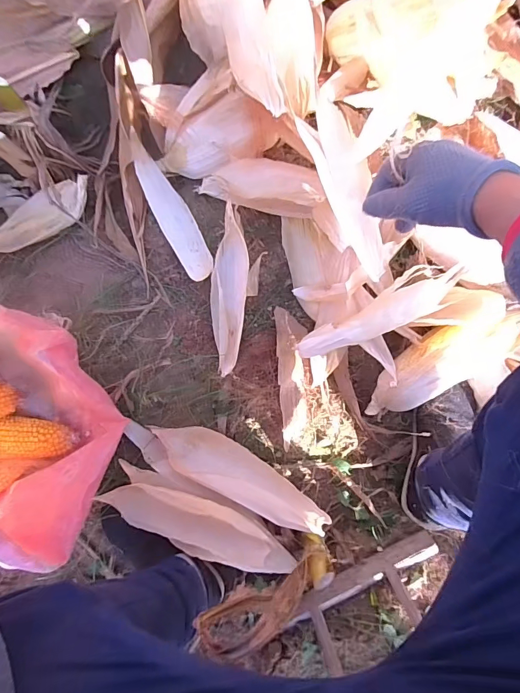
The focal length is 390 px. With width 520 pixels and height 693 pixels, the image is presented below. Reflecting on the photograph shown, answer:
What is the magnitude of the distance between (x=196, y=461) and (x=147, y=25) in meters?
0.610

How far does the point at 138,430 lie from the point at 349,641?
1.431ft

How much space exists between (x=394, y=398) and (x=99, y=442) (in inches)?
17.22

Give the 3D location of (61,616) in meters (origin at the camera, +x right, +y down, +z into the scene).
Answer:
(-0.148, 0.202, 0.292)

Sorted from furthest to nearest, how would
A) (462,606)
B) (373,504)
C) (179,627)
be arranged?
(373,504) → (179,627) → (462,606)

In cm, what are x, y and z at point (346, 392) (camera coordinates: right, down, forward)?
(13.7, 7.2, 61.6)

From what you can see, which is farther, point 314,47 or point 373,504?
point 373,504

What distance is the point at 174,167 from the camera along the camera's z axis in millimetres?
595

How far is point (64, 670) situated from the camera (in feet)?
0.846

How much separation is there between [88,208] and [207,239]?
192mm

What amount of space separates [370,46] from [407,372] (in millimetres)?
418

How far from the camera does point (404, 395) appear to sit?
565mm

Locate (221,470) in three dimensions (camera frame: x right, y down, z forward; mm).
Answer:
(-59, 193, 605)

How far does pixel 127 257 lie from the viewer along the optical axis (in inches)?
23.37

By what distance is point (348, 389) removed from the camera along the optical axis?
61.7cm

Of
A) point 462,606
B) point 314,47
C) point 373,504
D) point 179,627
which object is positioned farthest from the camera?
point 373,504

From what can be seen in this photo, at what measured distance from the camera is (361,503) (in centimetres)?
62.0

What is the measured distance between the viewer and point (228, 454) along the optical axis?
0.629 m

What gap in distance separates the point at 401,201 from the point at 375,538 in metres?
0.504

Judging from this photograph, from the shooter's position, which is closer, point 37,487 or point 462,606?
point 462,606

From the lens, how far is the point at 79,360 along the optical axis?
0.591m

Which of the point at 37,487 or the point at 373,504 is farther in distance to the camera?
the point at 373,504

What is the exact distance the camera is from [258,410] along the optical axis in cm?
60.9
